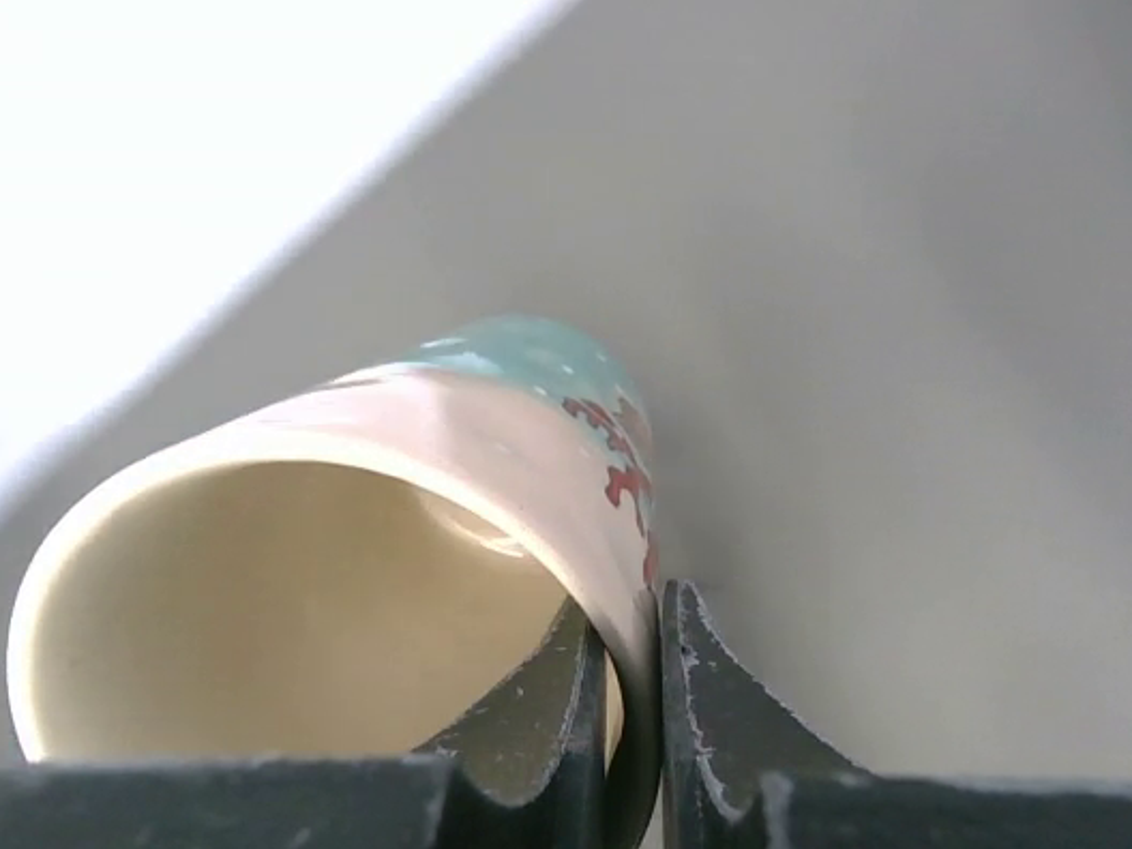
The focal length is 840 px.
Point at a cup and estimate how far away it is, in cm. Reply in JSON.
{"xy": [314, 577], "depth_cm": 17.9}
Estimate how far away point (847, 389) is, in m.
0.416
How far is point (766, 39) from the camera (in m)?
0.447
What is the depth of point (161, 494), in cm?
12.2
